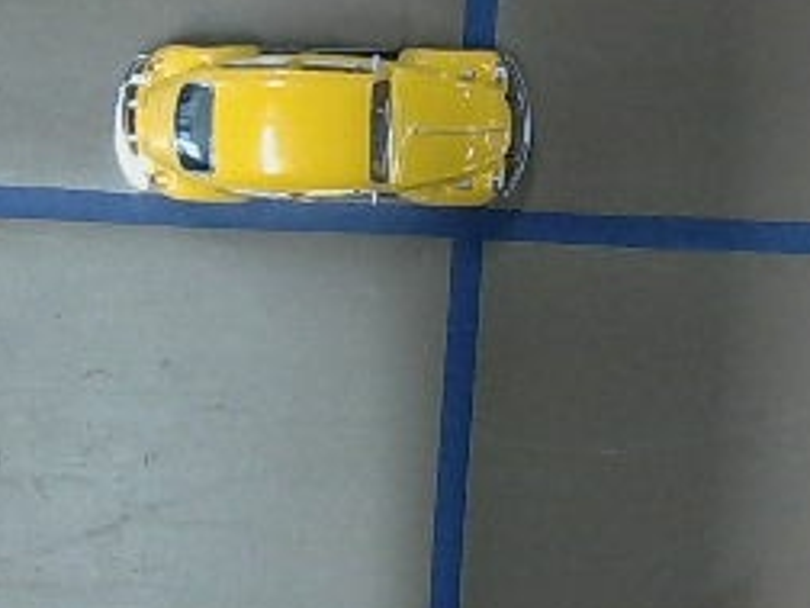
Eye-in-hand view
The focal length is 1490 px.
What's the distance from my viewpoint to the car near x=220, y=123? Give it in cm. 43.3 centimetres
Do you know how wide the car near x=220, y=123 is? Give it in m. 0.045 metres
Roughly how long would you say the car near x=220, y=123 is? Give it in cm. 12.7 centimetres
